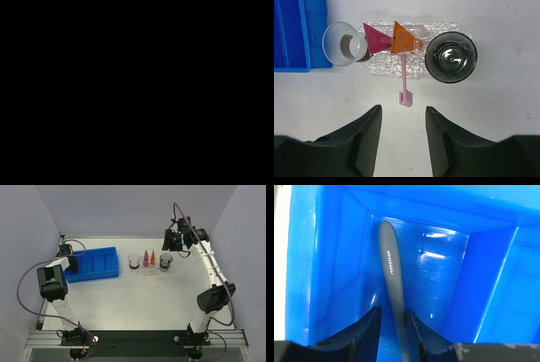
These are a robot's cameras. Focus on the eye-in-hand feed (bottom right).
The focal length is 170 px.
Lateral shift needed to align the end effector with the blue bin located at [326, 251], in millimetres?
Left by 31 millimeters.
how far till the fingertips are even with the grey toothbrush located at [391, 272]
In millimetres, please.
14 millimeters.
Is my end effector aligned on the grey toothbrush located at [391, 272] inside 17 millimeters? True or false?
False.
